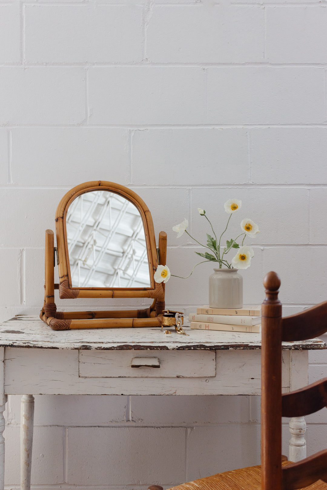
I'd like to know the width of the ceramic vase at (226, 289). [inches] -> 4 inches
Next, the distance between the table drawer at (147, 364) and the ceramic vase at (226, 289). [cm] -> 34 centimeters
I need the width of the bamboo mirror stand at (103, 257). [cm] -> 37 centimeters
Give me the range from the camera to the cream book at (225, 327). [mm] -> 1453 millimeters
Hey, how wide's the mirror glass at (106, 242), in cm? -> 25 centimeters
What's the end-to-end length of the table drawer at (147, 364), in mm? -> 362 millimeters
